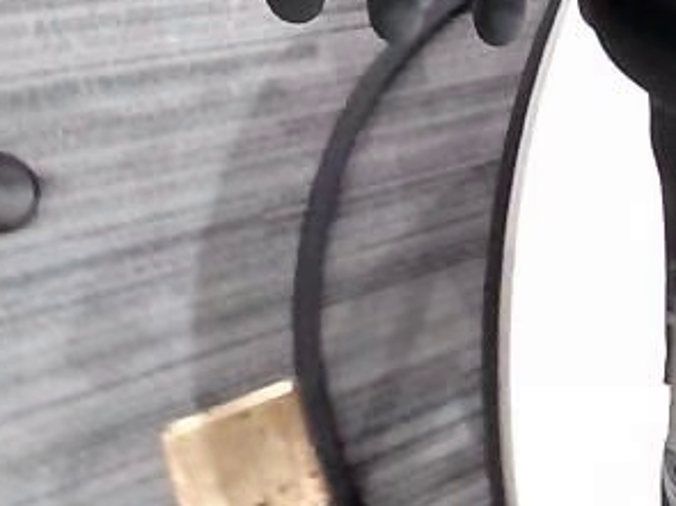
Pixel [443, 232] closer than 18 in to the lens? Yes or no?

No.

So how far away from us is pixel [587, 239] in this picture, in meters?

Approx. 0.274 m.

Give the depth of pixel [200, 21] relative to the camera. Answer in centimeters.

Approx. 57.9 cm.

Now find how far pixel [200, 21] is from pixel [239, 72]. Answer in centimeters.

Approx. 4.9 cm.

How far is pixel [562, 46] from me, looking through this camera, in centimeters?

Approx. 27.2 cm.

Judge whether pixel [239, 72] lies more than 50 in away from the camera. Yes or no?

No.

